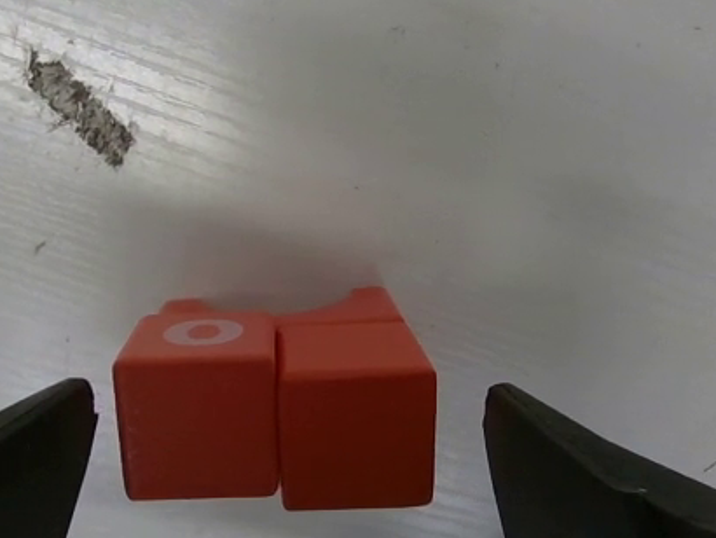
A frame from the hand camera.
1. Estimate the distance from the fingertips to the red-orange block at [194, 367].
0.028m
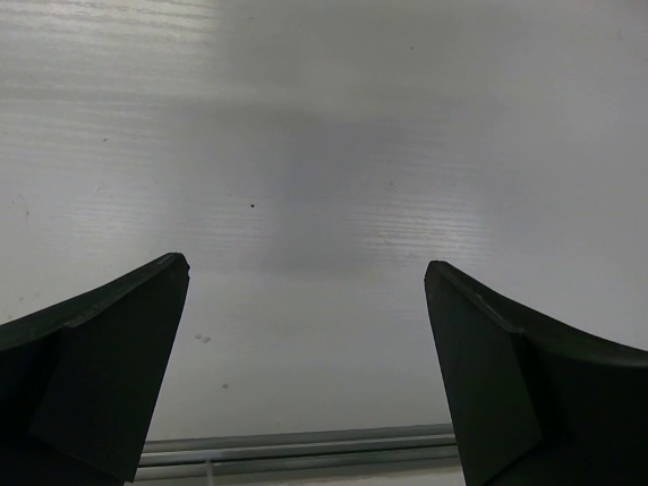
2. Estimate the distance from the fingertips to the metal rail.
0.237m
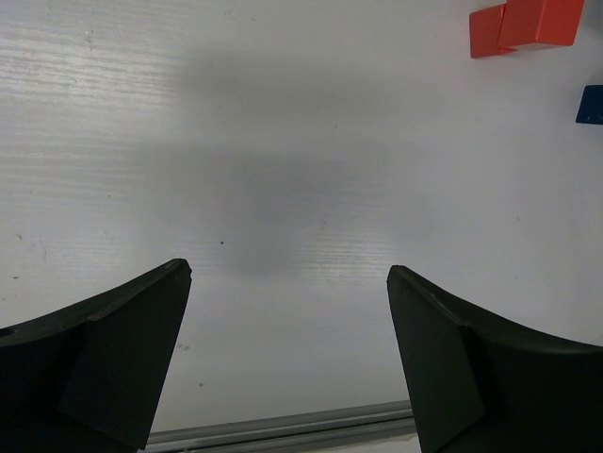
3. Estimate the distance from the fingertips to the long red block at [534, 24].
0.209m
